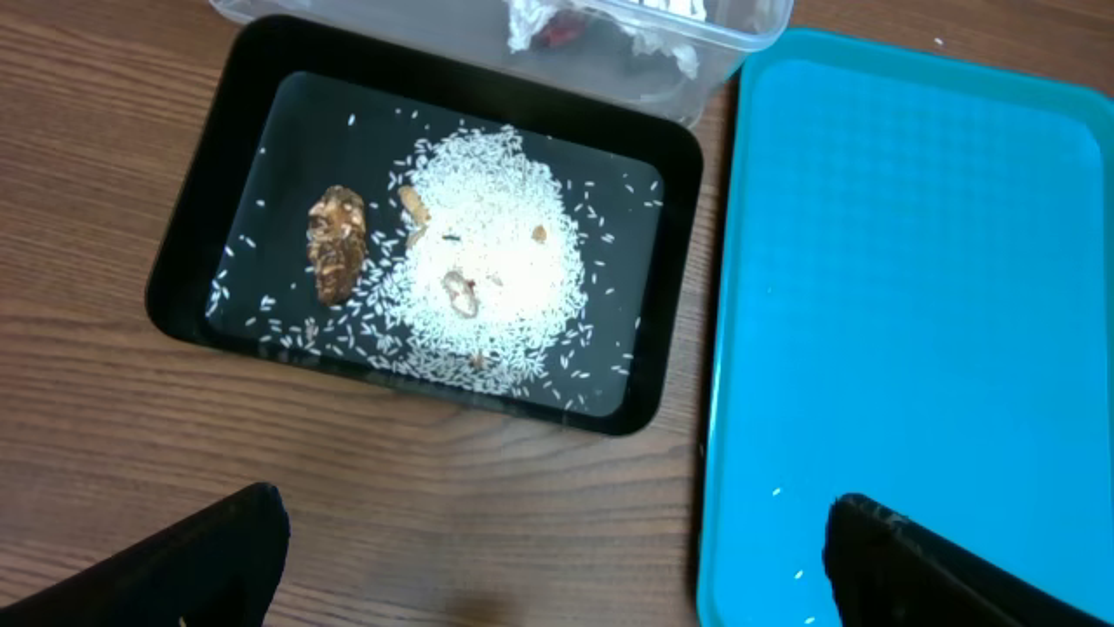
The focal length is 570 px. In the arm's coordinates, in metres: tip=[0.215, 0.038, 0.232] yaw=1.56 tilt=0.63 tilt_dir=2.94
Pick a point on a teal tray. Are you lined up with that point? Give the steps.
Teal tray: at (911, 384)
Spot straight below the gripper: (500, 439)
Gap right in the picture ≈ 0.267 m
Gap up in the picture ≈ 0.035 m
Picture right, in the arm's axes = (cos(yaw), sin(yaw)) = (cos(1.56), sin(1.56)) = (0.011, 1.000)
Picture up, in the arm's axes = (-sin(yaw), cos(yaw)) = (-1.000, 0.011)
Move = gap right × picture right + gap up × picture up = 0.267 × (0.011, 1.000) + 0.035 × (-1.000, 0.011) = (-0.032, 0.267) m
New position = tip + move = (0.215, 0.038) + (-0.032, 0.267) = (0.183, 0.305) m
Distance to move = √((-0.032)² + 0.267²) = 0.269 m
Lined up (within 0.02 m)? 0.269 ≥ 0.02, so no
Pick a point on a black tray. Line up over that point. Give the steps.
Black tray: at (310, 75)
Spot straight below the gripper: (500, 439)
Gap right in the picture ≈ -0.121 m
Gap up in the picture ≈ 0.218 m
Picture right, in the arm's axes = (cos(yaw), sin(yaw)) = (cos(1.56), sin(1.56)) = (0.011, 1.000)
Picture up, in the arm's axes = (-sin(yaw), cos(yaw)) = (-1.000, 0.011)
Move = gap right × picture right + gap up × picture up = -0.121 × (0.011, 1.000) + 0.218 × (-1.000, 0.011) = (-0.219, -0.119) m
New position = tip + move = (0.215, 0.038) + (-0.219, -0.119) = (-0.004, -0.081) m
Distance to move = √((-0.219)² + (-0.119)²) = 0.249 m
Lined up before the move (within 0.02 m)? 0.249 ≥ 0.02, so no
